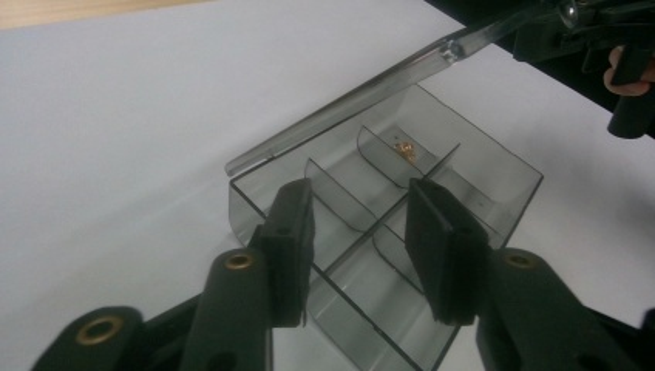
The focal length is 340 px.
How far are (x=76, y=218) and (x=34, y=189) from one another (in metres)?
0.030

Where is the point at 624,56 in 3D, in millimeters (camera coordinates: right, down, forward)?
(185, -81, 208)

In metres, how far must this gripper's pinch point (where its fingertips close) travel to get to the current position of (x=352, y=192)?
0.127

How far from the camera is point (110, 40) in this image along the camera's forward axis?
10.66 inches

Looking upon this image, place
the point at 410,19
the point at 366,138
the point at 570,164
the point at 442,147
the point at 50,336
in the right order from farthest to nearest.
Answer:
the point at 410,19 > the point at 570,164 > the point at 442,147 > the point at 366,138 > the point at 50,336

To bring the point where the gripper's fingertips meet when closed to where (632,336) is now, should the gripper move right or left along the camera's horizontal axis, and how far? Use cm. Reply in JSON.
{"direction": "right", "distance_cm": 4.4}

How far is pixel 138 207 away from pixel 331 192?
11.4 centimetres

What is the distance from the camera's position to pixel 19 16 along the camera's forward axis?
0.293 metres

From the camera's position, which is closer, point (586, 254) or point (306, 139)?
point (306, 139)

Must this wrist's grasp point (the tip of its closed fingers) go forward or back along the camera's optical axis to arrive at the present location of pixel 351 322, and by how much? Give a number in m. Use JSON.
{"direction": "forward", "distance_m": 0.034}

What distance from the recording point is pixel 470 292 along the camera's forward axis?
7.4 cm

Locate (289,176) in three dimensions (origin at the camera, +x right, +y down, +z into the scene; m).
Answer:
(-0.024, -0.006, 0.210)

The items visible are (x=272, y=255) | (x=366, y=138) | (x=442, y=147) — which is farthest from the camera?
(x=442, y=147)

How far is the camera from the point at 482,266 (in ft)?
0.233

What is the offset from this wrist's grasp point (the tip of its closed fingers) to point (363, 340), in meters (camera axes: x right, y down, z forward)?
(0.007, 0.062, 0.037)

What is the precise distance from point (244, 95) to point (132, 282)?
16.7cm

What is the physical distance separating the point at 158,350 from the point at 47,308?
0.434 ft

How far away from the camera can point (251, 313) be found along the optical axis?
0.188 feet

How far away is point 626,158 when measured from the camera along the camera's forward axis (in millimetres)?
389

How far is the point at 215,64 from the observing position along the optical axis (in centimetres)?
28.9

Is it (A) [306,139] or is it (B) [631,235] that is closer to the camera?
(A) [306,139]

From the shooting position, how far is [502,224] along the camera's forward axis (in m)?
0.239

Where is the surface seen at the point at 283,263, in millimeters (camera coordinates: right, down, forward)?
(-10, 17, 75)

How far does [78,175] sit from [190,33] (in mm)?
177

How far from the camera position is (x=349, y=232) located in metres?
0.218

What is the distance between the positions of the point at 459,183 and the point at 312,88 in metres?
0.153

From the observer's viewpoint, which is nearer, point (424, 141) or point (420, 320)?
point (420, 320)
